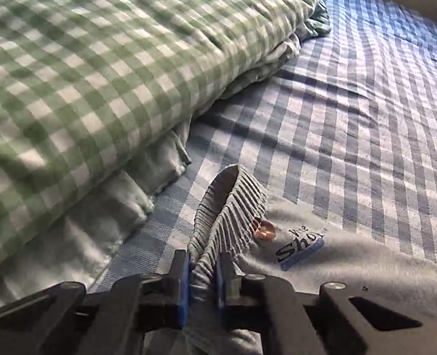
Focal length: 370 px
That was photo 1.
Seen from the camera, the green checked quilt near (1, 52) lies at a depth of 20.5 centimetres.
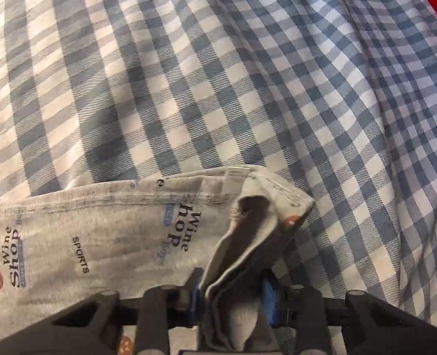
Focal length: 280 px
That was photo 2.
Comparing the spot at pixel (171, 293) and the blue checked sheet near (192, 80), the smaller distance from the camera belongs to the spot at pixel (171, 293).
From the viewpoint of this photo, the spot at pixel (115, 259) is 18.2 centimetres away.
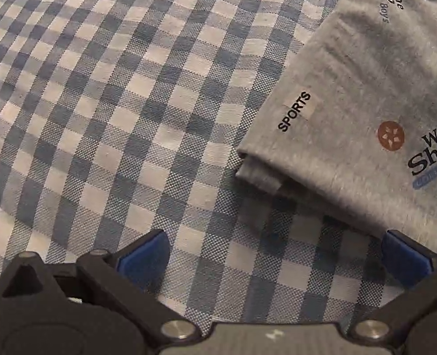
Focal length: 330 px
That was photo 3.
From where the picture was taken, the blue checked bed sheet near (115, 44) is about 20.4 centimetres away.
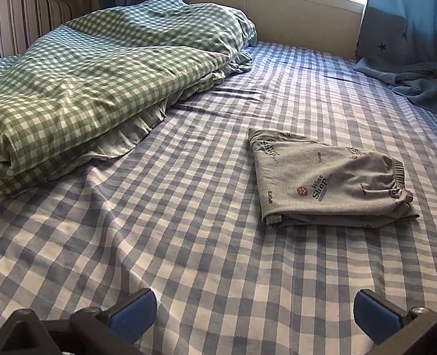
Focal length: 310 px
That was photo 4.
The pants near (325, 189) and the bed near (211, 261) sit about 21.9 centimetres from each other.
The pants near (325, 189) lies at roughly 47.0 centimetres from the camera.
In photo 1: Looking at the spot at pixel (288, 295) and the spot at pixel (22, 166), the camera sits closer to the spot at pixel (288, 295).
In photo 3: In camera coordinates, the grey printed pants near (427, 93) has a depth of 16.2 centimetres.
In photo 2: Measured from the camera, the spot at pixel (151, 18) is 22.1 centimetres away.
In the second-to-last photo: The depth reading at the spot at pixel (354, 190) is 15.9 centimetres.
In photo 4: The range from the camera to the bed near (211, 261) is 37.9 centimetres.
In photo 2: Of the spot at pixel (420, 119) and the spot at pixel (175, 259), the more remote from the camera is the spot at pixel (420, 119).
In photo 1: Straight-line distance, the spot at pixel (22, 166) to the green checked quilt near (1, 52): 9.5 centimetres.
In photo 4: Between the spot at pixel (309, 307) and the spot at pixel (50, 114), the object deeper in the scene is the spot at pixel (50, 114).
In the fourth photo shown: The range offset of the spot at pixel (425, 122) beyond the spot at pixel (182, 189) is 33.5 centimetres.
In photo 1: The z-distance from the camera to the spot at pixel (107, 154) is 21.4 centimetres.
